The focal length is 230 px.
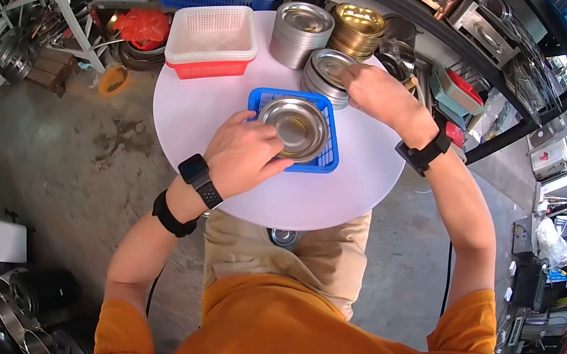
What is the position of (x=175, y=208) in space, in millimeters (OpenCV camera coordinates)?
(-133, 39, 264)

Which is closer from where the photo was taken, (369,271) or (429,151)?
(429,151)

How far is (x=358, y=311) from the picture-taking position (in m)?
0.991

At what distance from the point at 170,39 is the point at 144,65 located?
1005 millimetres

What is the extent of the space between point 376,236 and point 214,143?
108.2 centimetres

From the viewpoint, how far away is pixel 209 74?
419 millimetres

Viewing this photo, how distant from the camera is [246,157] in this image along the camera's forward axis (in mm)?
274

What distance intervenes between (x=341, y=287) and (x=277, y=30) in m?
0.587

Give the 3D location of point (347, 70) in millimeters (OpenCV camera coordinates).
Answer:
(102, -167, 332)

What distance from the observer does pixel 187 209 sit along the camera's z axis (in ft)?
0.870

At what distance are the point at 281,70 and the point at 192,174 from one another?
1.066 ft

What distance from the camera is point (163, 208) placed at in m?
0.265

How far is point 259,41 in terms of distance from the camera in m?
0.477

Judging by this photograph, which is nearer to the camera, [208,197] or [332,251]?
[208,197]

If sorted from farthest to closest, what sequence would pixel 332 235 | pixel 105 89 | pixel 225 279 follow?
pixel 105 89
pixel 332 235
pixel 225 279

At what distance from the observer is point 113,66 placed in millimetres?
1140

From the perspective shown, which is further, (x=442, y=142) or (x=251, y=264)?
(x=251, y=264)

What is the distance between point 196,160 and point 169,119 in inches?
7.27

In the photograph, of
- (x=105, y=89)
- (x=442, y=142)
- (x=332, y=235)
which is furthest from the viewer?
(x=105, y=89)

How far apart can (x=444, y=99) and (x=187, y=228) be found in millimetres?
1158

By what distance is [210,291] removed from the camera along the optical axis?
0.480m

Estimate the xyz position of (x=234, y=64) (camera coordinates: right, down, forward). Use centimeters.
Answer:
(-9.4, -21.3, 40.1)

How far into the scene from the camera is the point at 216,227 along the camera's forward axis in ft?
1.858
